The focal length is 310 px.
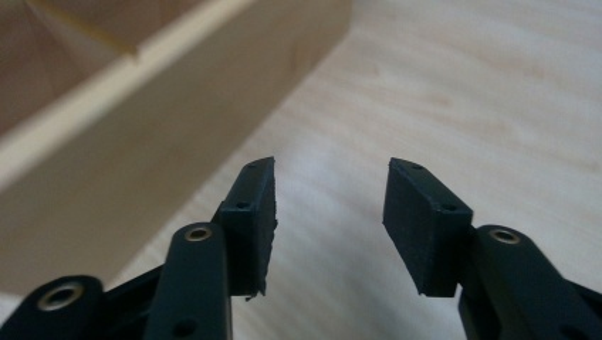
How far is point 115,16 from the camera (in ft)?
0.54

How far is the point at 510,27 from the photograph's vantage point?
0.762ft

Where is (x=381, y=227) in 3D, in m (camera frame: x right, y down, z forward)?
(0.039, 0.028, 0.150)

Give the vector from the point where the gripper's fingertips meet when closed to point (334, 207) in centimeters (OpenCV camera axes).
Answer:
(0.8, 1.3, 4.4)

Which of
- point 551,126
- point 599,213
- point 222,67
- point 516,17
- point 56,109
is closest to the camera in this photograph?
point 56,109

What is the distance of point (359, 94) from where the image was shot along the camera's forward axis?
196mm

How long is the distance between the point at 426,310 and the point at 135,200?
130 mm

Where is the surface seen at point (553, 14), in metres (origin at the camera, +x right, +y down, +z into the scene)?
(0.198, -0.122, 0.241)

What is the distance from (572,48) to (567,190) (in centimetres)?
12.6

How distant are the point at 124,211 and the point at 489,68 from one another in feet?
0.77

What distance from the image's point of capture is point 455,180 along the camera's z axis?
0.537 ft

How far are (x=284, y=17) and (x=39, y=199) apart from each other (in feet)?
0.41

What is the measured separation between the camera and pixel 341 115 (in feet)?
0.62

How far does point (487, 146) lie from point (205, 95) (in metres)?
0.15

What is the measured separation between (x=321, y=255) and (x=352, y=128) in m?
0.08

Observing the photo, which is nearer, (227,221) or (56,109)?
(227,221)

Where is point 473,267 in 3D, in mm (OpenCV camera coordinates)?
(38, 22, 68)

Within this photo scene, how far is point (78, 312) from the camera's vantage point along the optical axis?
1.98 inches

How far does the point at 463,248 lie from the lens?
2.85 inches

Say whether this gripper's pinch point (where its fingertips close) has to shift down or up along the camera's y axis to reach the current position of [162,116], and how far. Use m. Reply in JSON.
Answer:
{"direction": "up", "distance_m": 0.026}

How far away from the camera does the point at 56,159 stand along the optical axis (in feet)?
0.29

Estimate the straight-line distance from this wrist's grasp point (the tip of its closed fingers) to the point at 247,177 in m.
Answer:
0.04

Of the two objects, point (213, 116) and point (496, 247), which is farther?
point (213, 116)

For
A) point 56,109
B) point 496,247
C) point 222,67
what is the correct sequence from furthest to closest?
1. point 222,67
2. point 56,109
3. point 496,247

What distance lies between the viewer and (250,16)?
0.13 meters

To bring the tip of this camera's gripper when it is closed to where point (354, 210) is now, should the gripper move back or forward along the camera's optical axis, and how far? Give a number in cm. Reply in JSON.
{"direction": "forward", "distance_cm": 4.3}

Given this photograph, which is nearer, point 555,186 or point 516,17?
point 555,186
